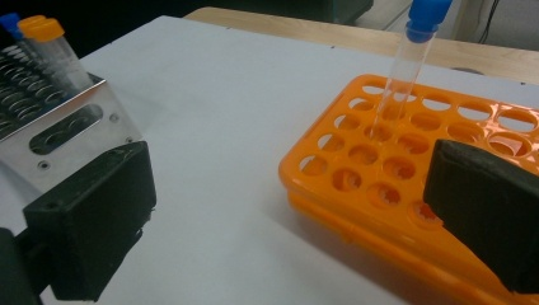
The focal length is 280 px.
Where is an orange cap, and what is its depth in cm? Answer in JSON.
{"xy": [46, 29], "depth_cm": 21.6}
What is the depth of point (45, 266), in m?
0.055
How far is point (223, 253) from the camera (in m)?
0.196
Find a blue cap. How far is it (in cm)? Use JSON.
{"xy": [427, 14], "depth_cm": 12.2}
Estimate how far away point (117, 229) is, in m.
0.070
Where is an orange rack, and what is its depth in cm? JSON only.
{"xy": [354, 177], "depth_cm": 16.6}
